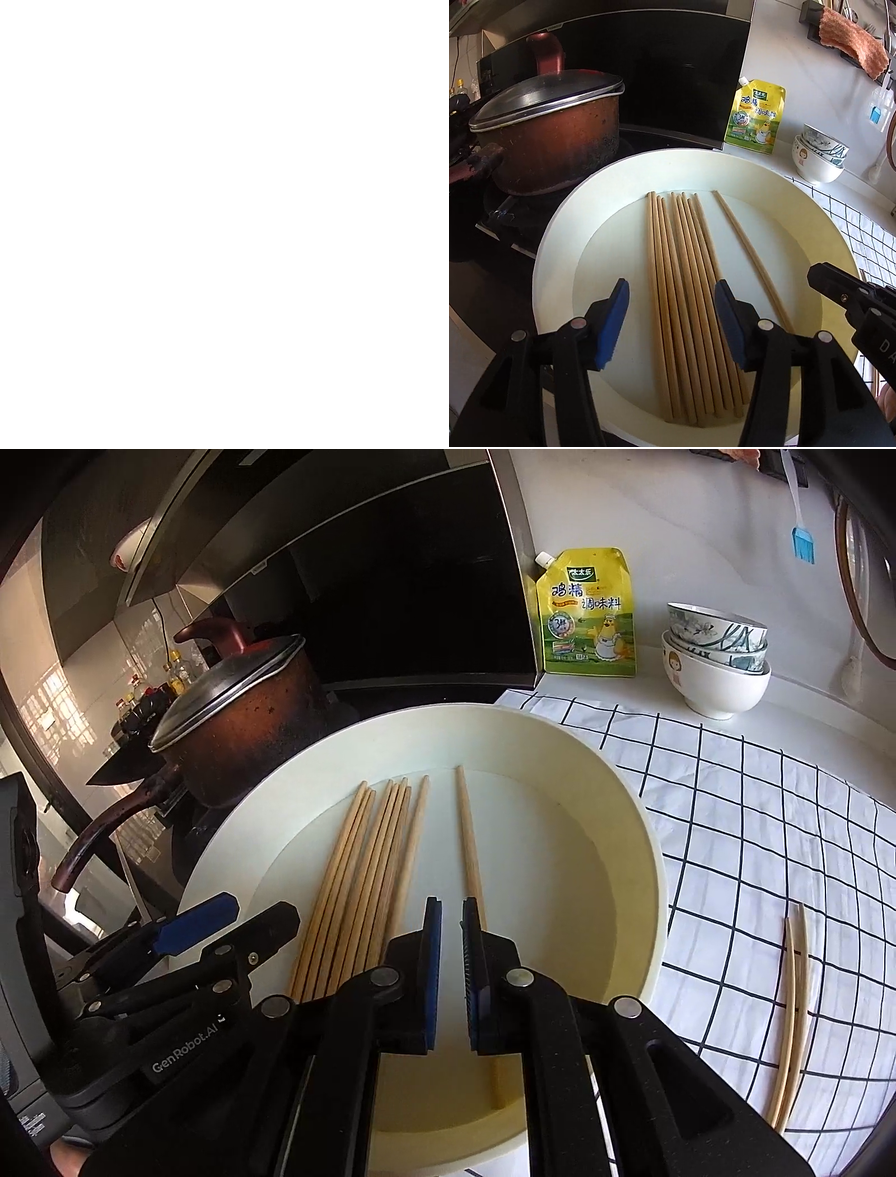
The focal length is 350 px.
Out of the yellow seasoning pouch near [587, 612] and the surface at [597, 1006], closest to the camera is the surface at [597, 1006].
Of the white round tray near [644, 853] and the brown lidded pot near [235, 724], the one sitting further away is the brown lidded pot.
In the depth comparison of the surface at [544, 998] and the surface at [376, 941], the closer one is the surface at [544, 998].
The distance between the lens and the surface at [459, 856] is 22.4 cm.
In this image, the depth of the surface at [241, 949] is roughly 10.9 cm.
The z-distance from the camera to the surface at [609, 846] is 18.0 cm.
